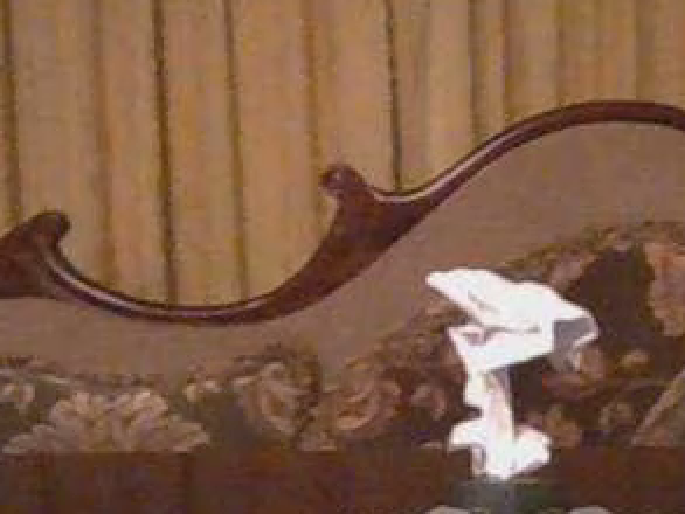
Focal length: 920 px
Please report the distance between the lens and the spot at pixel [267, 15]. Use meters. 2.23
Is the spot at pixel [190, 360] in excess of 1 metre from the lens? yes
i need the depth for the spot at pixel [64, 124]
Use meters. 2.32
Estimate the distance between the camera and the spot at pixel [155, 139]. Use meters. 2.29
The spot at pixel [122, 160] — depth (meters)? 2.31
